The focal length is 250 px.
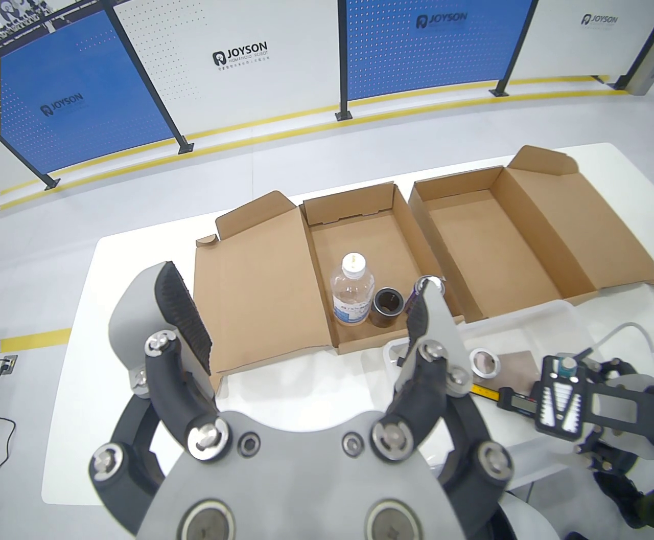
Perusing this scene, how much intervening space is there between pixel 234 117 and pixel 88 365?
7.478 feet

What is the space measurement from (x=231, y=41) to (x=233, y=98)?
0.401 meters

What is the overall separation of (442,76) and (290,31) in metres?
1.375

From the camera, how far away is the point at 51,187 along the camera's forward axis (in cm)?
225.0

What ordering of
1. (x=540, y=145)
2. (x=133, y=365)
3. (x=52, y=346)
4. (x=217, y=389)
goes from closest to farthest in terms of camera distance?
(x=133, y=365)
(x=217, y=389)
(x=52, y=346)
(x=540, y=145)

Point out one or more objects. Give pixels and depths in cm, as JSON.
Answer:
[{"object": "cardboard box", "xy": [352, 207], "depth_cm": 55.3}]

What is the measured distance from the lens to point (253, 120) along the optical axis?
7.118 feet

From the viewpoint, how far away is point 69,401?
45.2 centimetres

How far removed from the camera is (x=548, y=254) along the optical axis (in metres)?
0.454

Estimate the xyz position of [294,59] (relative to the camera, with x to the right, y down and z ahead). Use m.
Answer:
(-0.114, -1.638, 1.799)

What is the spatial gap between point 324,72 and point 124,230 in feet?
6.543

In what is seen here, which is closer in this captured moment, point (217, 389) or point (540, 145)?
point (217, 389)

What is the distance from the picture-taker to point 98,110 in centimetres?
185.4

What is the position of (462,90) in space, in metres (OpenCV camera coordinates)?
(1.447, -1.726, 2.196)

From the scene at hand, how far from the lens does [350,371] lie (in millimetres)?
426

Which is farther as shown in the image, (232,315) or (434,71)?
(434,71)

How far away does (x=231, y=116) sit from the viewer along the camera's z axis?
2112mm

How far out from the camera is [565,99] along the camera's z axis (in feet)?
6.791
